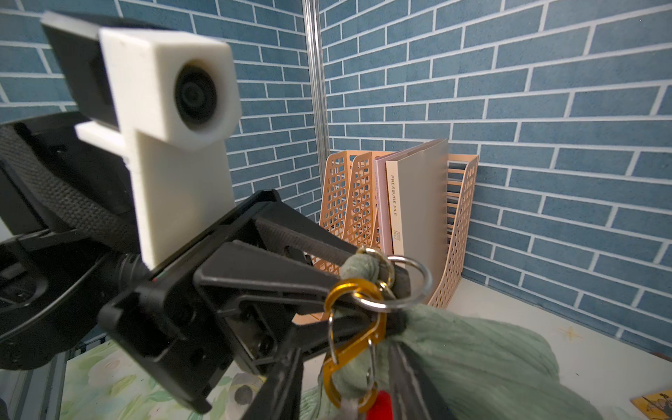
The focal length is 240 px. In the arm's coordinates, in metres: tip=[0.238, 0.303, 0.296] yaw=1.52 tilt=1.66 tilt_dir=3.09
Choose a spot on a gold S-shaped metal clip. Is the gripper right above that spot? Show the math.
Gold S-shaped metal clip: at (349, 328)
Going straight down, the gripper lands at: (340, 352)
Error right in the image ≈ 0.005 m
Error up in the image ≈ 0.006 m
Image right, in the arm's axes = (cos(yaw), sin(yaw)) = (cos(1.52), sin(1.52)) = (0.051, 0.999)
Image up, in the arm's axes = (-sin(yaw), cos(yaw)) = (-0.999, 0.051)
Move = error right × image right + error up × image up = 0.005 × (0.051, 0.999) + 0.006 × (-0.999, 0.051) = (-0.006, 0.005) m
Target = tip + move = (0.238, 0.303) + (-0.006, 0.005) = (0.232, 0.308) m
Length of the move = √((-0.006)² + 0.005²) = 0.008 m
Lined up (within 0.02 m)? 0.008 < 0.02, so yes
